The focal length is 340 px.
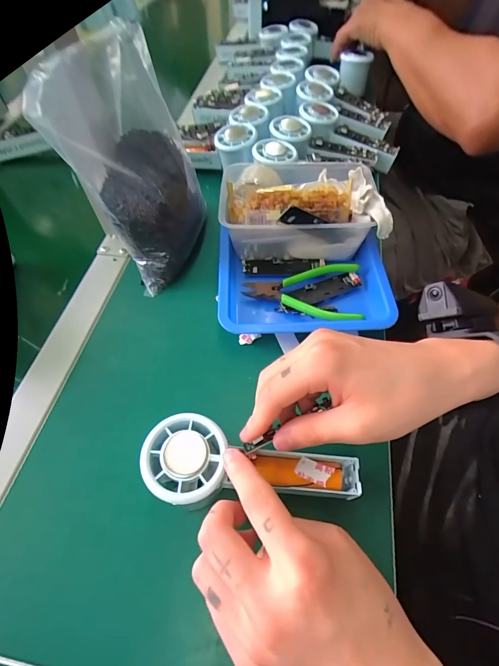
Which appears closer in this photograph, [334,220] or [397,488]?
[397,488]

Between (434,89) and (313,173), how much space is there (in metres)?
0.24

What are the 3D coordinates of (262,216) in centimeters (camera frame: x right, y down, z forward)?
(1.4, -12.1, 34.9)

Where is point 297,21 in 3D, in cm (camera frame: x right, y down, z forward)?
(8.7, -56.6, 61.3)

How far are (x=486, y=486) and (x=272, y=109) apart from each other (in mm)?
517

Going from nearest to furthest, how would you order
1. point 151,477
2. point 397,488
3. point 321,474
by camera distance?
point 151,477, point 321,474, point 397,488

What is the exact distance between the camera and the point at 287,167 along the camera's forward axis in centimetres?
39.6

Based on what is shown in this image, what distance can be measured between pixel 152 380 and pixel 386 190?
0.57 m

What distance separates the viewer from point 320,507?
24.2cm

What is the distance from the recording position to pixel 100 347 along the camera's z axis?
37.3 centimetres

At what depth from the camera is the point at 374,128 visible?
50.3 centimetres

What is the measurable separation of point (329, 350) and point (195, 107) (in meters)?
0.53

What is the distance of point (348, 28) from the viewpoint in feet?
1.90

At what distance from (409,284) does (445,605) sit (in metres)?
0.53

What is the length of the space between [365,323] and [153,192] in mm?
239

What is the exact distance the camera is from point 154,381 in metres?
0.40

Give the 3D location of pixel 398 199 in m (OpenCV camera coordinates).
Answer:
(0.292, -0.262, 0.660)

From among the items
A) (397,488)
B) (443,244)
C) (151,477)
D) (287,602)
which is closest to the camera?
(287,602)

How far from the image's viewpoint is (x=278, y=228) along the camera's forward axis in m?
0.34

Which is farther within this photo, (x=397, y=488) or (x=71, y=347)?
(x=71, y=347)

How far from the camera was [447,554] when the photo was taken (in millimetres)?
285

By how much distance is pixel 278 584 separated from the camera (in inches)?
6.15
